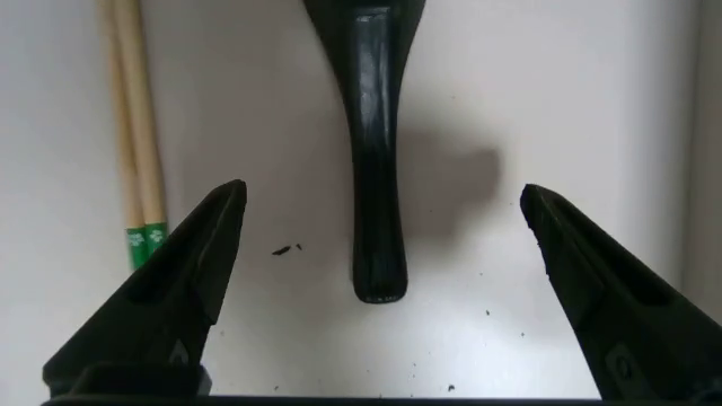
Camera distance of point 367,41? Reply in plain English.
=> Roughly 13.1 centimetres from the viewpoint.
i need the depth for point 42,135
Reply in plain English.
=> That's 14.3 centimetres.
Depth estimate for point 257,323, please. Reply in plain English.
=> 15.3 centimetres, roughly.
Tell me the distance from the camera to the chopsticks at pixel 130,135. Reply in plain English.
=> That's 14.5 centimetres.
